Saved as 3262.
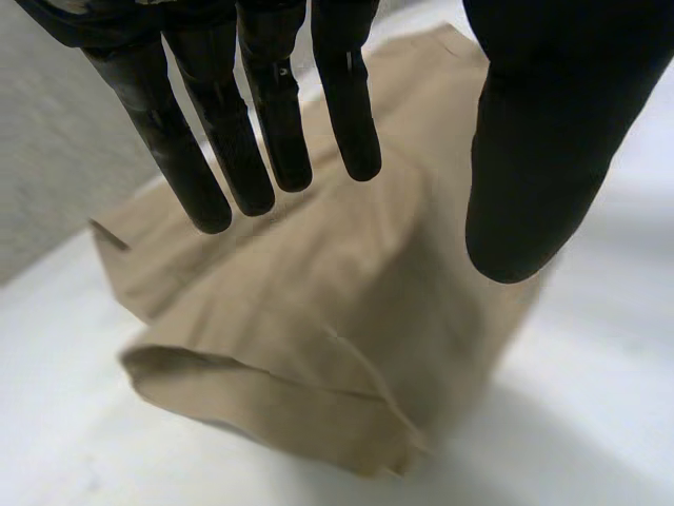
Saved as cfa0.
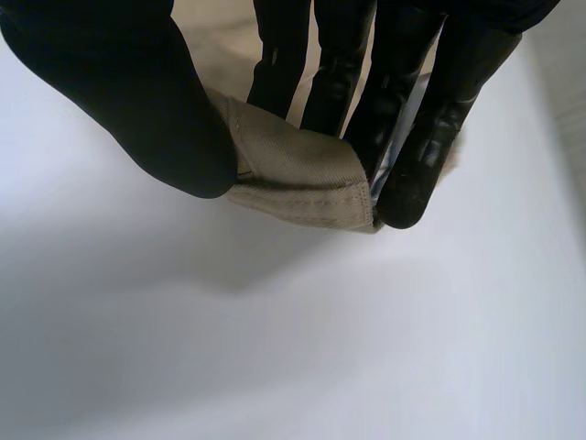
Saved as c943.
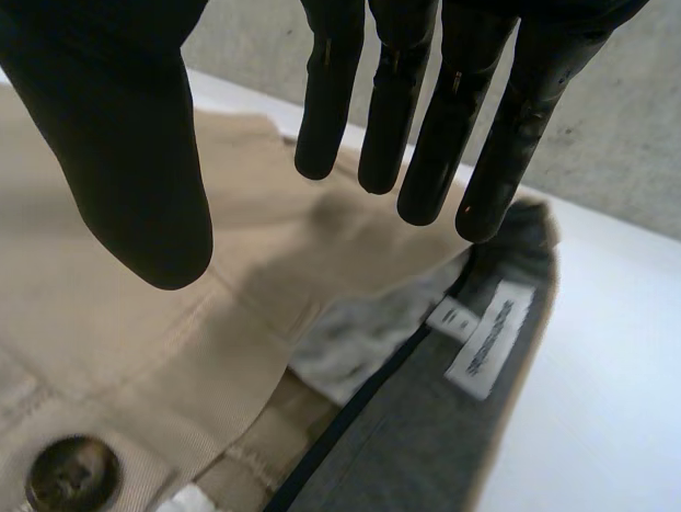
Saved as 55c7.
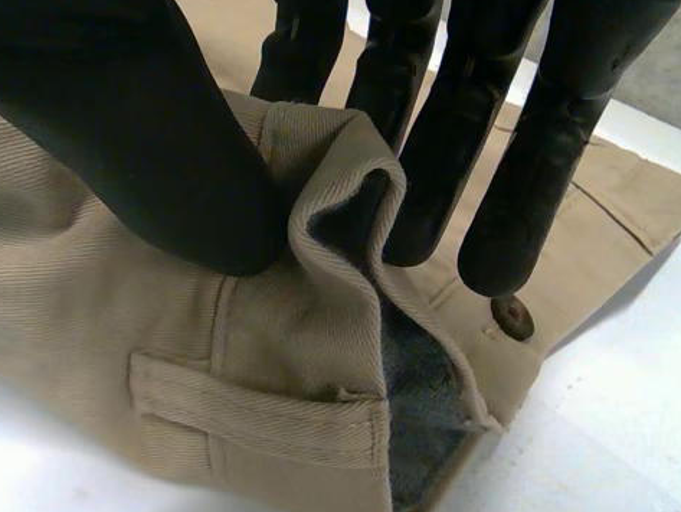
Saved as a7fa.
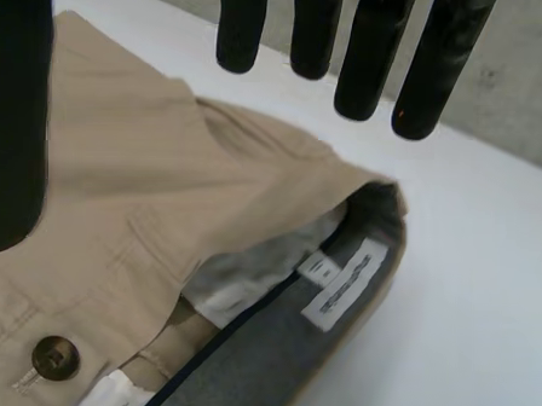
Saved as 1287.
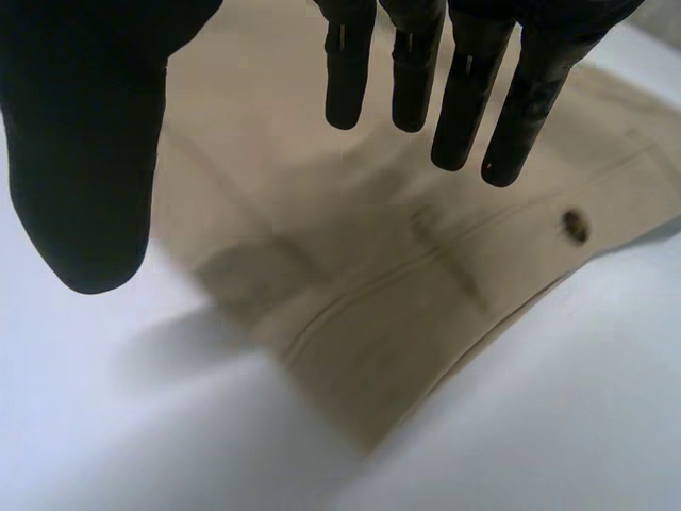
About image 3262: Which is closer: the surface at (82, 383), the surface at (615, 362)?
The surface at (615, 362).

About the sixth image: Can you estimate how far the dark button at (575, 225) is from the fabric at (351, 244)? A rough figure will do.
13 centimeters.

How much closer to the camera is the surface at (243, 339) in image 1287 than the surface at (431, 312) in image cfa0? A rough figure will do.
16 centimeters.

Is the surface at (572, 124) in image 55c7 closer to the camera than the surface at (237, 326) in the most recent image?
Yes.

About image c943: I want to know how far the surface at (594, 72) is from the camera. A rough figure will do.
49 centimeters.

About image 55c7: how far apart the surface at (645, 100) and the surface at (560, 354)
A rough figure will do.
53 centimeters.

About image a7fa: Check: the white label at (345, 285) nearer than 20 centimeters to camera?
No.

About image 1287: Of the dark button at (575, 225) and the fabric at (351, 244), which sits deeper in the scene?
The dark button.

